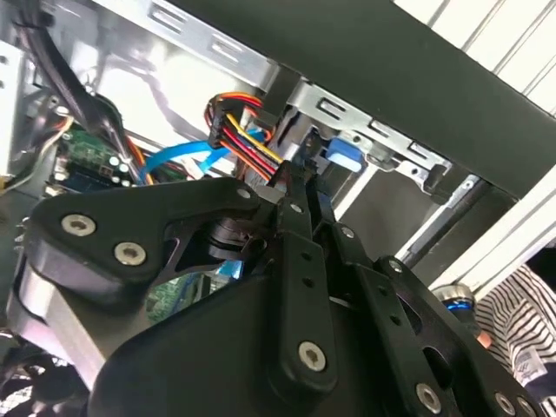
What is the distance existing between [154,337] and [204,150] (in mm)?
150

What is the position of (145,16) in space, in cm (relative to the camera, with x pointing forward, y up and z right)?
(11.8, 6.6, -4.5)

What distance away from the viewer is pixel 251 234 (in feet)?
0.36

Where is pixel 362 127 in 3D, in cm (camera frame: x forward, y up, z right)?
(14.5, 3.3, 3.6)

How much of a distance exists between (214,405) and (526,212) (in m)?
0.45

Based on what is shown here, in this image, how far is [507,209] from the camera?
0.542 feet

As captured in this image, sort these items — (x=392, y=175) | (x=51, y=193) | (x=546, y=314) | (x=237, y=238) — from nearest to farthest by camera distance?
(x=237, y=238) → (x=392, y=175) → (x=51, y=193) → (x=546, y=314)

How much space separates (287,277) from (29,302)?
5.4cm

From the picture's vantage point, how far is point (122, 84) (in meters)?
0.29

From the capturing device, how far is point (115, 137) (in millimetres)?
236

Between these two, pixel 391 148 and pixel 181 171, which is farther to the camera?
pixel 181 171

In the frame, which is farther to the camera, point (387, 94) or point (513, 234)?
point (513, 234)

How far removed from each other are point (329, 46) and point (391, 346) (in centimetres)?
10.1

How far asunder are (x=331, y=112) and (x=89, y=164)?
0.26 m

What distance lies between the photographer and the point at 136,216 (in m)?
0.08

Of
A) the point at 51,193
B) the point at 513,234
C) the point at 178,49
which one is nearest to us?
the point at 178,49

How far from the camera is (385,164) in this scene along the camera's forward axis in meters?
0.17

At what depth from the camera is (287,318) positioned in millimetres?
68

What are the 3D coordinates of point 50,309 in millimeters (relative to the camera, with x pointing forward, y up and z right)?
(68, -21, -45)

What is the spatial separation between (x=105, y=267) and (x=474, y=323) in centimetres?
47.8

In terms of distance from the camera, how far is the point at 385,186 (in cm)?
25.9

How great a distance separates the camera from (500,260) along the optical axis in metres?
0.43

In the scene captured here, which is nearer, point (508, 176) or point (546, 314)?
point (508, 176)
